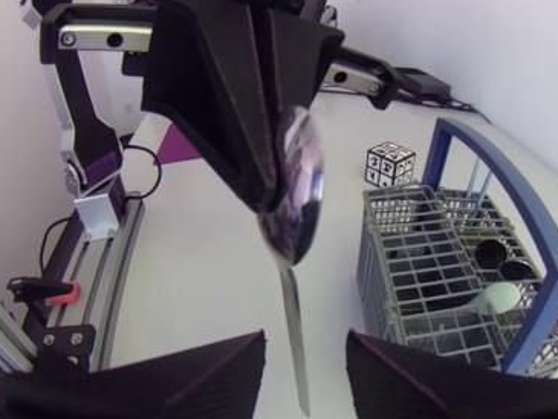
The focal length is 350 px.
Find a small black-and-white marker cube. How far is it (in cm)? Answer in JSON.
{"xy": [389, 159], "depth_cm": 53.9}
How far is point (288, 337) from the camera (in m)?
0.361
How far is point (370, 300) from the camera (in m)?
0.339
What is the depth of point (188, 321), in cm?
37.4
